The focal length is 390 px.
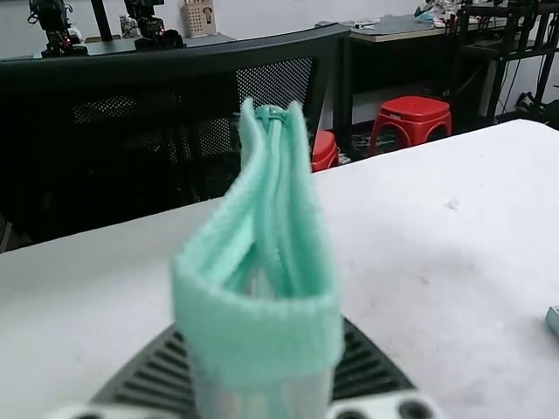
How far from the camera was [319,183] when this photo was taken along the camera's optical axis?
496mm

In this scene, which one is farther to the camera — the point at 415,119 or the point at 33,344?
the point at 415,119

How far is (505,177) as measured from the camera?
485 mm

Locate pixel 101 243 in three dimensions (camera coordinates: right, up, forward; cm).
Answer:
(-18.8, -3.1, 41.9)

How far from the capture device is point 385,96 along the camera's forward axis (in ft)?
7.843

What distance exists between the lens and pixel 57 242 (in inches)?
16.77

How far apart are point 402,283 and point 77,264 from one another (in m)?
0.310

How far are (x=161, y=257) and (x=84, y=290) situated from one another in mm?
73

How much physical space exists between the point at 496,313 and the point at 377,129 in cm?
170.5

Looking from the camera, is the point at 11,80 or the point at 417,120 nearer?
the point at 11,80

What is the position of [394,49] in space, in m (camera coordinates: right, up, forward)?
(0.650, 0.933, 2.250)

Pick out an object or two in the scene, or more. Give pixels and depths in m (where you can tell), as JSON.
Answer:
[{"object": "pouch", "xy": [263, 288]}, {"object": "dark chair", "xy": [131, 113], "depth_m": 0.476}]

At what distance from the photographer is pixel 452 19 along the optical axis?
2.006 m

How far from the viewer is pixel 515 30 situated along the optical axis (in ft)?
5.680

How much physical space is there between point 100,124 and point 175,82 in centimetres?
11.1

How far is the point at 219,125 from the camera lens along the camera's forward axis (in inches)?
20.60

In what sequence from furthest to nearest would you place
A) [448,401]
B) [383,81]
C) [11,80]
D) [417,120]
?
[383,81] > [417,120] > [11,80] > [448,401]

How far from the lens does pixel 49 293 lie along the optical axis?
359 millimetres
